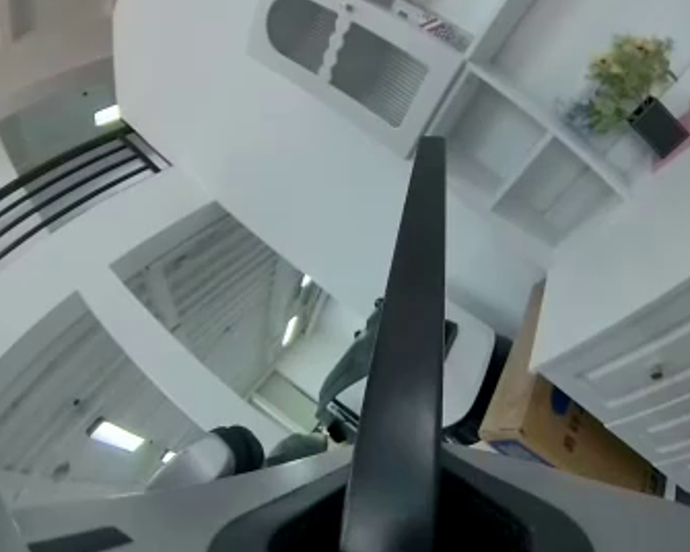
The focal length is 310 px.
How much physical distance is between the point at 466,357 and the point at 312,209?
1.051m

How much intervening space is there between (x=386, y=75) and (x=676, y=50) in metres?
0.762

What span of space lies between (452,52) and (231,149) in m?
1.418

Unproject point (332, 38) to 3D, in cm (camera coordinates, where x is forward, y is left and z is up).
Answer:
(73.9, 6.2, 63.5)

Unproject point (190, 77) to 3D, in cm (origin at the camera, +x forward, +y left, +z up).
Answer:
(157.6, 90.8, 109.1)

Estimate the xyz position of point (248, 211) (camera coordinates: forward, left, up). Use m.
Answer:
(1.926, 0.598, 0.393)

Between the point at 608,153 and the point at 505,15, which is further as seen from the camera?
the point at 608,153

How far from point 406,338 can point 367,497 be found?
0.149 feet

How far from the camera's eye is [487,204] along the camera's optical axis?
777mm

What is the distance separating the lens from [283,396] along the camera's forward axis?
6.175 meters

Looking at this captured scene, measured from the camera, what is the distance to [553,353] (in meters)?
0.488

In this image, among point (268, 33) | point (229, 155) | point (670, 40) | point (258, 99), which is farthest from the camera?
point (229, 155)

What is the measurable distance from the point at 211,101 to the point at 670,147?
1975 mm

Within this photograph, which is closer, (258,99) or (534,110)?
(534,110)

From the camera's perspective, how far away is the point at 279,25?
81.5 centimetres

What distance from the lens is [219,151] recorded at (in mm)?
1774

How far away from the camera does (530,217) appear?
83.7 centimetres

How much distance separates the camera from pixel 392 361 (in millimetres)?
88

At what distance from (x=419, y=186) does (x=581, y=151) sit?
697 mm

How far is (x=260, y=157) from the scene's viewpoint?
1.607 metres

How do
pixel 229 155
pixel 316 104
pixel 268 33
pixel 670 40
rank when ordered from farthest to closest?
pixel 229 155
pixel 316 104
pixel 268 33
pixel 670 40

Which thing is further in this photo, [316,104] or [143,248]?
[143,248]

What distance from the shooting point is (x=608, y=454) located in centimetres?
56.4
